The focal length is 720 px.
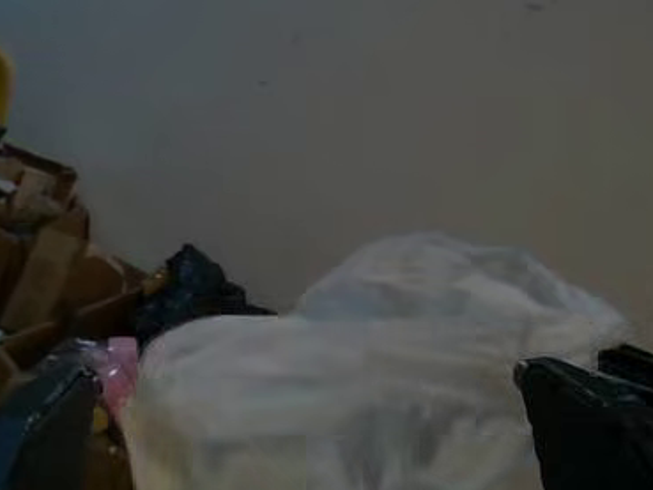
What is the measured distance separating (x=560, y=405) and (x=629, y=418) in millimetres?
17

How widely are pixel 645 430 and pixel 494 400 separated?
0.151 ft

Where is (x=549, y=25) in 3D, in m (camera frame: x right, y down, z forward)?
(0.268, -0.265, 0.924)

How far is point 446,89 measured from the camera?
97.8 cm

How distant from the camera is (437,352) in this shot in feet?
0.423

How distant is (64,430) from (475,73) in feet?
3.062

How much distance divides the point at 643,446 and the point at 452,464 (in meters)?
0.048

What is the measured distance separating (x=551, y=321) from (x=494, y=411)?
0.022m

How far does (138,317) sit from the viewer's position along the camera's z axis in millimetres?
1009

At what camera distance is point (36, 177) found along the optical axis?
121.8 cm

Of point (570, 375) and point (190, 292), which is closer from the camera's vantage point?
point (570, 375)

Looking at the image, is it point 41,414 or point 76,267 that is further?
point 76,267

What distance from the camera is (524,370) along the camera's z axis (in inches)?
4.45

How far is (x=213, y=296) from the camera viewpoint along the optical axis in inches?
40.87

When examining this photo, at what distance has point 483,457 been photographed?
0.126 metres

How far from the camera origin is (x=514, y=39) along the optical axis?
0.940m

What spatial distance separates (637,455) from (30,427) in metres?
0.067

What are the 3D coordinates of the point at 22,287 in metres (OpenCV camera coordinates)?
(-0.489, 0.067, 1.119)

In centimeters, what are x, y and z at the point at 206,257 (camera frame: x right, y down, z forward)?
(-18.3, 1.9, 108.5)

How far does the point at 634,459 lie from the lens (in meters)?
0.082
